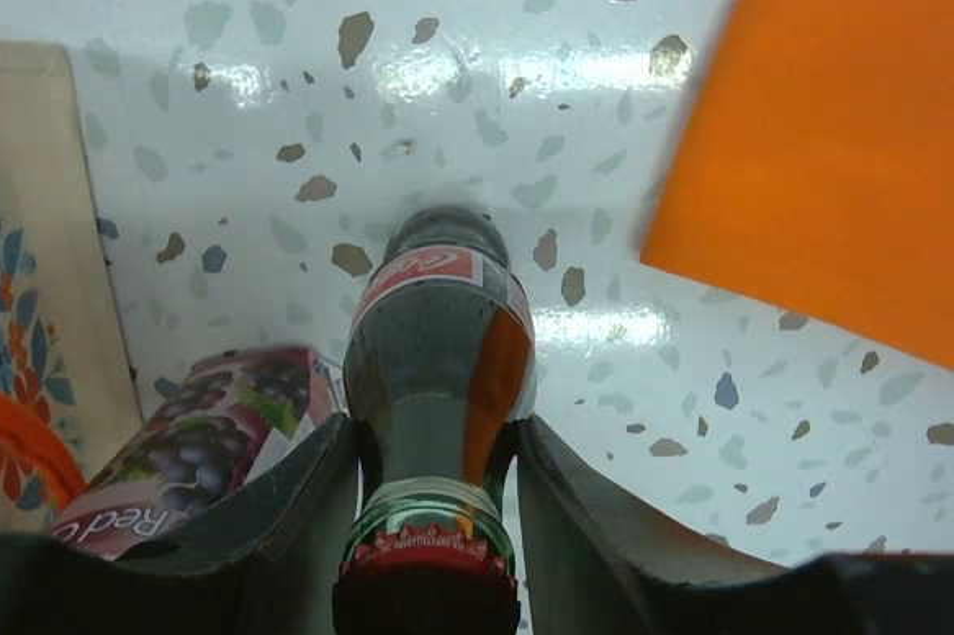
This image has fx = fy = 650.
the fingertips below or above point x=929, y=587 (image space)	above
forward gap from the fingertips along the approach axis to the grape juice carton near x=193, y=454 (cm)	4.3
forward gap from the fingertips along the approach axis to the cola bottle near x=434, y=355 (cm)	1.6
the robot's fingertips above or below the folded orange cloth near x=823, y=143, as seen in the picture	below
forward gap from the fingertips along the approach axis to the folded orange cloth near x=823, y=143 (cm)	16.0
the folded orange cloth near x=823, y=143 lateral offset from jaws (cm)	16.4 to the right
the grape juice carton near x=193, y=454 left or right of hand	left
